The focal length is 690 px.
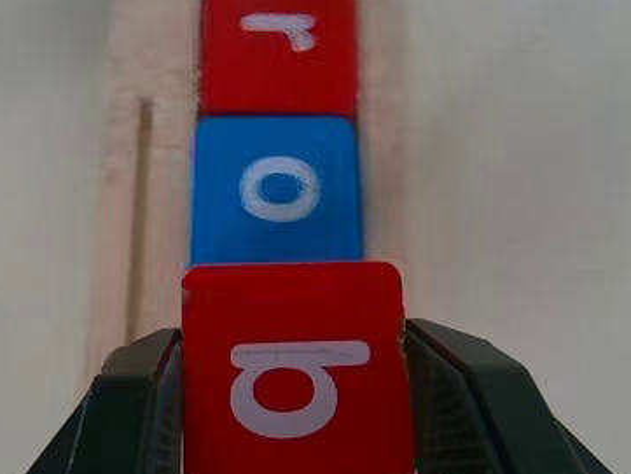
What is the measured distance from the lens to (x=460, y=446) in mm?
73

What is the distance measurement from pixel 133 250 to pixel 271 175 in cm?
3.0

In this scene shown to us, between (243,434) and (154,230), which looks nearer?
(243,434)

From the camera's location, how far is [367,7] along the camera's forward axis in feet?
0.523

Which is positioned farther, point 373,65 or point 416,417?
point 373,65

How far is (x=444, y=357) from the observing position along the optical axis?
0.274 feet

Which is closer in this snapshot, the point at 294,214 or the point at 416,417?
the point at 416,417

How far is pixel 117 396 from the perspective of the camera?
72 mm

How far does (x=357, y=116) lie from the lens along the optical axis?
0.139 meters

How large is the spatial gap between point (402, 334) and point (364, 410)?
0.48 inches

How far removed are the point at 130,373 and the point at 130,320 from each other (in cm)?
5.3

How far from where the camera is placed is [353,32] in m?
0.144

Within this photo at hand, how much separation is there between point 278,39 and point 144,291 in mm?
57

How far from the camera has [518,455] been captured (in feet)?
0.214

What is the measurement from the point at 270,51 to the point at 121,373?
8.2 cm

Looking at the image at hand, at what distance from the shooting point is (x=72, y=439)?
6.6cm

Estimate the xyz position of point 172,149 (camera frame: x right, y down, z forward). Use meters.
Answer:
(-0.029, -0.017, 0.138)

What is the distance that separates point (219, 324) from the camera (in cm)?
9.6

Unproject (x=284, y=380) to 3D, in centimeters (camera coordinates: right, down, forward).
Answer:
(-0.4, 2.0, 9.4)

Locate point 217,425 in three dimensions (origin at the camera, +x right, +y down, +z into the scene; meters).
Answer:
(-0.013, 0.026, 0.091)

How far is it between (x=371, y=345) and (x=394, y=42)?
0.084m
